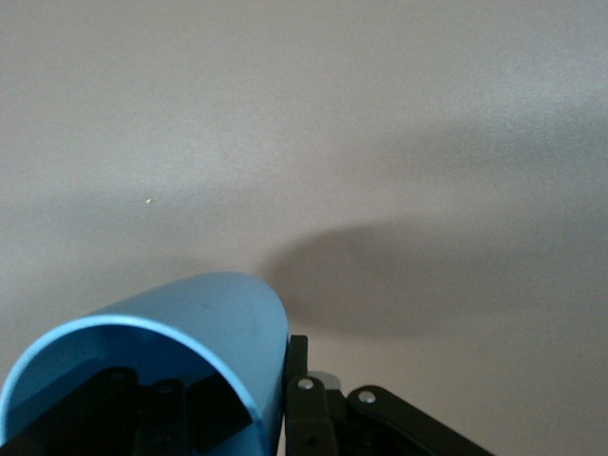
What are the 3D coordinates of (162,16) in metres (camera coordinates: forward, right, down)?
(0.225, -0.089, -0.133)

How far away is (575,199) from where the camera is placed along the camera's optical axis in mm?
213

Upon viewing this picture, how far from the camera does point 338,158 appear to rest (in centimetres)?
22.7

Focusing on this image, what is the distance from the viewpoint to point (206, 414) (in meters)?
0.10

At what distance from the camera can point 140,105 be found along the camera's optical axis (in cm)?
23.8

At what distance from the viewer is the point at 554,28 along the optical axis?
0.20 m

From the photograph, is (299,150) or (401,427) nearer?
(401,427)

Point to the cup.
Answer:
(180, 352)

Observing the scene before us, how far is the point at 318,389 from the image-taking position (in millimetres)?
116

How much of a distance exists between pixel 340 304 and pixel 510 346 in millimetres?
112

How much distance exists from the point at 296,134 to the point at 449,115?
9.1 cm

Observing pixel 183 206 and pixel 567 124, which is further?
pixel 183 206

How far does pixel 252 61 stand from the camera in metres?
0.22

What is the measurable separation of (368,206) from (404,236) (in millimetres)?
29

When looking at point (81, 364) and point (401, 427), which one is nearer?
point (401, 427)

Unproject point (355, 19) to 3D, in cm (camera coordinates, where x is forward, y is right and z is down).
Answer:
(21.0, 2.8, -12.2)

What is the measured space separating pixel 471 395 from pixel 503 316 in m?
0.06

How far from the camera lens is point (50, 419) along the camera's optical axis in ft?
0.30
